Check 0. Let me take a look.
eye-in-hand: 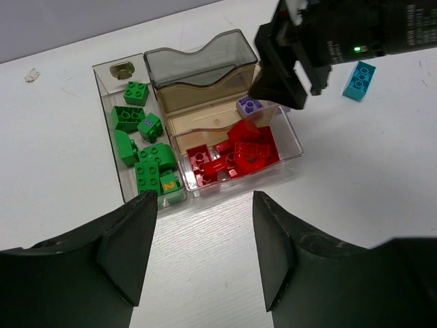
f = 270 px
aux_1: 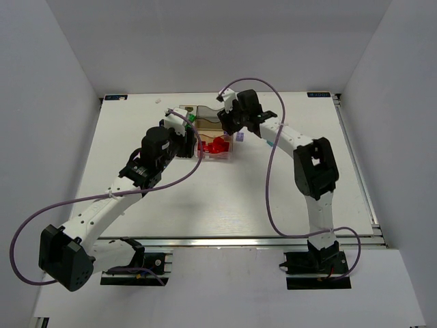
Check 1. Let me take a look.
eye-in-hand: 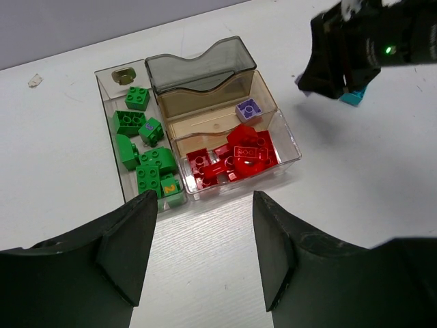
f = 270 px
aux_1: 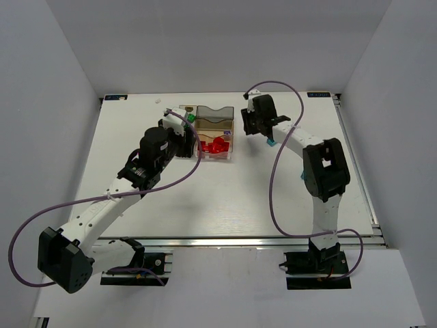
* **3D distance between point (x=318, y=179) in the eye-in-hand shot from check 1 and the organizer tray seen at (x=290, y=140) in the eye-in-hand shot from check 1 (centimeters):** 9.0
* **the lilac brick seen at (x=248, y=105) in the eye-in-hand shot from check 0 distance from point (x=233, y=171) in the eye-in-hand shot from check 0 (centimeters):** 12.1
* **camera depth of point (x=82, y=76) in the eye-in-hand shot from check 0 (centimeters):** 47.5
